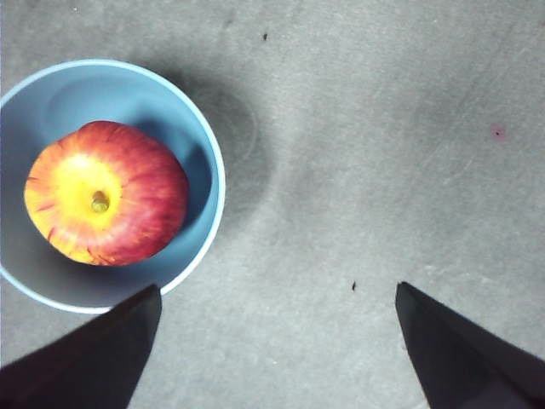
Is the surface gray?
Yes, the surface is gray.
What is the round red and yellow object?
It looks like an apple.
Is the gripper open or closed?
It's open.
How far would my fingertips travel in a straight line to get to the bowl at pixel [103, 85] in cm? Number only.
15.7
